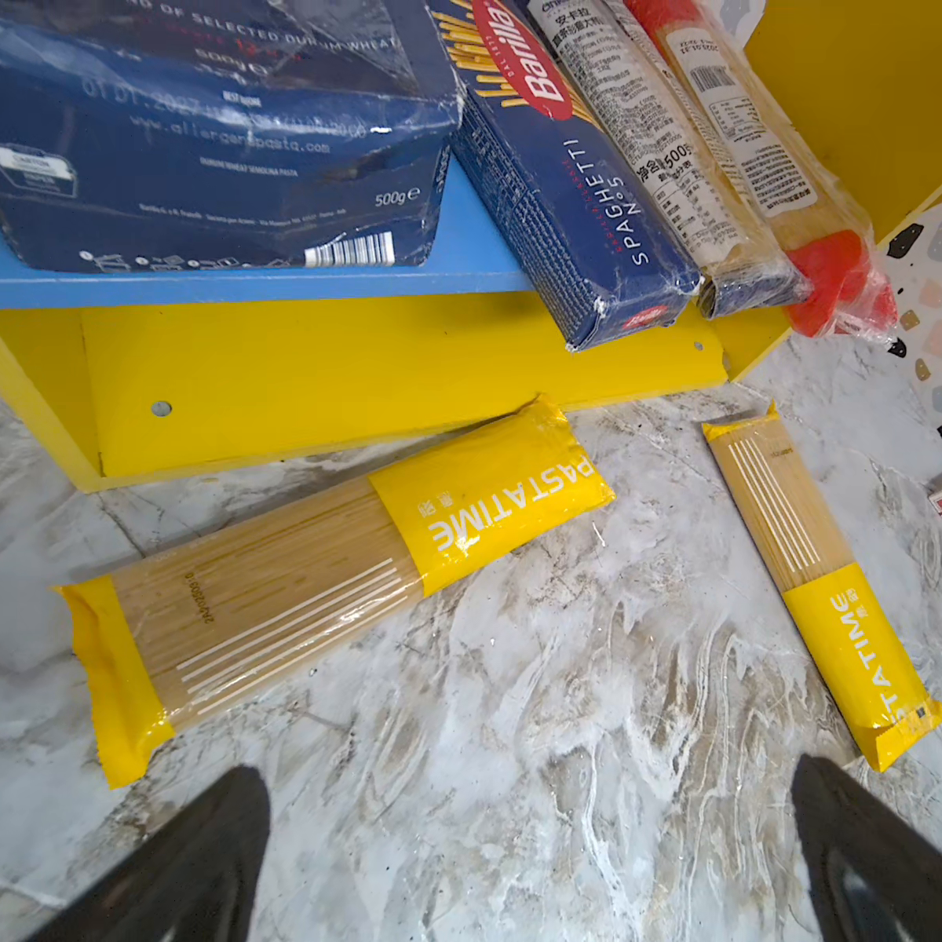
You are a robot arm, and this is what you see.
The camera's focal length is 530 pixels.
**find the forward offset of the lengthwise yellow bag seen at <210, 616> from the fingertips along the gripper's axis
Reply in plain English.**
The lengthwise yellow bag seen at <210, 616>: 14.5cm.

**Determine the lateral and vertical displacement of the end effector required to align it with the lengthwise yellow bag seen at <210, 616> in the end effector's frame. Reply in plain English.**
Aligning the claw with the lengthwise yellow bag seen at <210, 616> in gripper coordinates takes 15.3cm to the left and 7.5cm down.

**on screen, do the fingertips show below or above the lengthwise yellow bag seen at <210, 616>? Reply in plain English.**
In the picture, the fingertips are below the lengthwise yellow bag seen at <210, 616>.

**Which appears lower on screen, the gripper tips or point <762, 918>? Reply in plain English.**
Point <762, 918> is lower in the image.

